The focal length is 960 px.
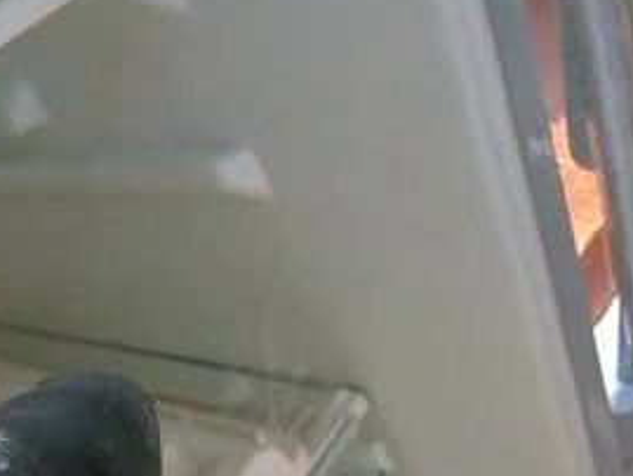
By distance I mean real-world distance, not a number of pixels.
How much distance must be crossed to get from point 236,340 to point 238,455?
70 millimetres

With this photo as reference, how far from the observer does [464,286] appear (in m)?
0.31

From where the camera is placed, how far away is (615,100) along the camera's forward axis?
0.24m

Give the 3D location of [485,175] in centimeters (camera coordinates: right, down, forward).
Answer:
(4.9, -1.8, 27.7)

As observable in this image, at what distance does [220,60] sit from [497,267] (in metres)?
0.10

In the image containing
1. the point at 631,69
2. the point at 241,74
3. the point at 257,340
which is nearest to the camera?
the point at 631,69

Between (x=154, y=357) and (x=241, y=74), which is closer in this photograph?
(x=241, y=74)

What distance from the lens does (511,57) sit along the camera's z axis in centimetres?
25.4

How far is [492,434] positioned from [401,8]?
167 millimetres

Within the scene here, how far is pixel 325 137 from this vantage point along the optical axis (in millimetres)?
295

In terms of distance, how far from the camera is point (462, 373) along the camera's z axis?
1.096 feet

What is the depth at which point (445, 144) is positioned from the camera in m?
0.28

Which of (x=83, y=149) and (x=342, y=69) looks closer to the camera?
(x=342, y=69)

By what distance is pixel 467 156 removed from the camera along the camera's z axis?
0.28 metres

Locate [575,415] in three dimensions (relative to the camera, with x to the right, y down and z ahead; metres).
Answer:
(0.090, 0.062, 0.324)

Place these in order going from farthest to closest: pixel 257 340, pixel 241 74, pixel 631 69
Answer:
1. pixel 257 340
2. pixel 241 74
3. pixel 631 69

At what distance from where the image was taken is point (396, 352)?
342 mm

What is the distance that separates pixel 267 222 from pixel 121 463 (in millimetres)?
245

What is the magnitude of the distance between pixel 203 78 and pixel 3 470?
9.40 inches

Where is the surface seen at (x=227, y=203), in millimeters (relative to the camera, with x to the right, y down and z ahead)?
(-30, -11, 333)

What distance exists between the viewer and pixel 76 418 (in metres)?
0.08

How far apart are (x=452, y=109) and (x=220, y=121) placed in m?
0.08

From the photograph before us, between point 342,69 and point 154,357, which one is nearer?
point 342,69
